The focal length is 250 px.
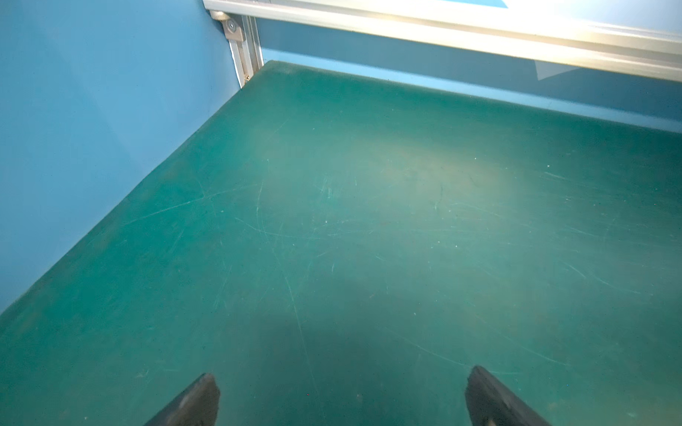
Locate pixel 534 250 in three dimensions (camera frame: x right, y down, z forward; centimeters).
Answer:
(15.6, 2.9, 20.0)

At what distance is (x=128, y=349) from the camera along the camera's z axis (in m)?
0.149

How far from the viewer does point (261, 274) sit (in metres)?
0.178

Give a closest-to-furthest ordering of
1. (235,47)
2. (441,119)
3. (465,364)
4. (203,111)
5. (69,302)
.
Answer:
(465,364), (69,302), (441,119), (203,111), (235,47)

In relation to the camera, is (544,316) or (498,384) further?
(544,316)

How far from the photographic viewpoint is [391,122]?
0.298 meters

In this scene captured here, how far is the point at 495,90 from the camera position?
34.0 cm

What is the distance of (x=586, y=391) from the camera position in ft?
0.466

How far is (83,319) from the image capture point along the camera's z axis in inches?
6.34

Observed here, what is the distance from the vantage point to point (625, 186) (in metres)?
0.251

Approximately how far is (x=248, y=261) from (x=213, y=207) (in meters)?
0.064

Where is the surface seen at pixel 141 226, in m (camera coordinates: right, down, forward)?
(-0.164, 0.011, 0.205)

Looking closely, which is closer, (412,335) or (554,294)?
(412,335)

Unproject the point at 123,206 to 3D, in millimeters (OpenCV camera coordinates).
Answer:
(-190, -5, 219)

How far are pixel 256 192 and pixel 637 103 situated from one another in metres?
0.456

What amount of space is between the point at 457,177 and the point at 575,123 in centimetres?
20.1

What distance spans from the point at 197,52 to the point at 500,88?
38.9 centimetres

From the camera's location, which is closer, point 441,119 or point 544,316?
point 544,316

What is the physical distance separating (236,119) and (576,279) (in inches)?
13.82

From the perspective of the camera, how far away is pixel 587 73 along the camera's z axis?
1.005ft

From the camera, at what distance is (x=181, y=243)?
0.195m

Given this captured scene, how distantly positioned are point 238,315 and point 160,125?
235 millimetres

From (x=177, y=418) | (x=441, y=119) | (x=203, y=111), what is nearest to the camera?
(x=177, y=418)
